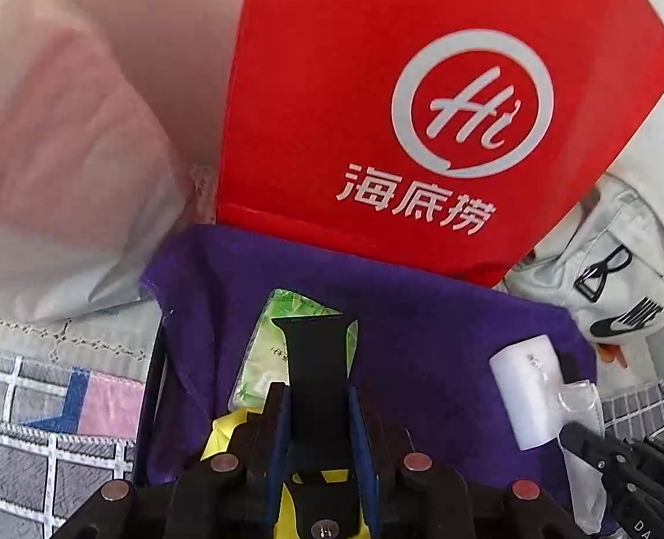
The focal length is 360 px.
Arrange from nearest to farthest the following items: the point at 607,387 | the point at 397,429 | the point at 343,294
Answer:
the point at 397,429, the point at 343,294, the point at 607,387

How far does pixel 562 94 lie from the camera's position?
13.8 cm

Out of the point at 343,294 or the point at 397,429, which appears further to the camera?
the point at 343,294

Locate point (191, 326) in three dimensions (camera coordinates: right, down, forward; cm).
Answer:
(-7.6, 3.0, 18.3)

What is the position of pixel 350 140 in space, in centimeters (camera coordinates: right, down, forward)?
(0.9, -6.4, 16.9)

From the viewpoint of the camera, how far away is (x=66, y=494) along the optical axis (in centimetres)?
12.1

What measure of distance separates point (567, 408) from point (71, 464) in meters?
0.314

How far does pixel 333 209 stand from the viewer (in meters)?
0.208

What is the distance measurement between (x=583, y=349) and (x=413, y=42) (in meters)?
0.287

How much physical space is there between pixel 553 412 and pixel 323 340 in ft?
0.664

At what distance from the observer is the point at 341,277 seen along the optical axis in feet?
0.745

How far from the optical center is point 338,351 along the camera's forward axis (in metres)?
0.127

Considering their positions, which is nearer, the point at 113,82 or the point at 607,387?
the point at 113,82

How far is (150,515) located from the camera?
58 mm

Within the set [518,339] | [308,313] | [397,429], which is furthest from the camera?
[518,339]

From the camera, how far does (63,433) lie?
0.140 meters

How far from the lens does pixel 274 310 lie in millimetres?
199

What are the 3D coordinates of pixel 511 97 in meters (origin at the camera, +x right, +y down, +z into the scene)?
(0.086, -0.084, 0.143)

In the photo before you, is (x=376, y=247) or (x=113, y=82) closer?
(x=113, y=82)

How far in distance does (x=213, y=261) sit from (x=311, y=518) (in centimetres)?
15.0

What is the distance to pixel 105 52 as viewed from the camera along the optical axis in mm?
111

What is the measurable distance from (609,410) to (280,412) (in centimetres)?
38.9
